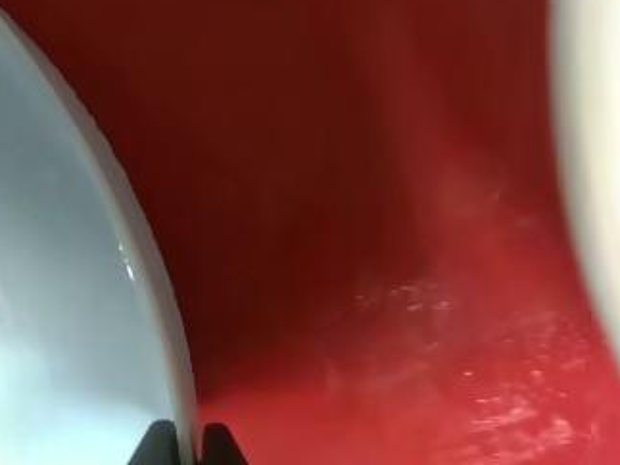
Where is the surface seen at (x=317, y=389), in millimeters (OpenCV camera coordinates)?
(1, 26, 105)

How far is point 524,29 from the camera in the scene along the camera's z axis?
0.281 feet

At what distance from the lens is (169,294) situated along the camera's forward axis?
102 mm

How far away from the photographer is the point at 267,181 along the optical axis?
0.316 feet

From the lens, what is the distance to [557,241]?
0.092m

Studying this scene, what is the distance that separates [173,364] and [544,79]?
0.069 meters

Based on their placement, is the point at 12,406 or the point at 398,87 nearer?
the point at 398,87

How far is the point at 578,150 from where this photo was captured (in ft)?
0.285

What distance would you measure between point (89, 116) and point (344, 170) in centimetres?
4.2

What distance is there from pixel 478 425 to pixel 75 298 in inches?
2.65

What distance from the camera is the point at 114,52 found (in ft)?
0.310

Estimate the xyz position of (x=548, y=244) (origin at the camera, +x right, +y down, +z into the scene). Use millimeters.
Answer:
(32, 2, 93)

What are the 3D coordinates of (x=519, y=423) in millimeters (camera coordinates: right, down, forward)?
(30, 28, 101)

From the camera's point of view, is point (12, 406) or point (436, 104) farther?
point (12, 406)

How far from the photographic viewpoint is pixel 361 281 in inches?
3.87

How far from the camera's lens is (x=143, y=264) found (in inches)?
3.87

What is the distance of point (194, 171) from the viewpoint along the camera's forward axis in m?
0.098

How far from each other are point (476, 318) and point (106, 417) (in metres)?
0.063

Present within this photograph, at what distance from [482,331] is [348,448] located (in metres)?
0.030
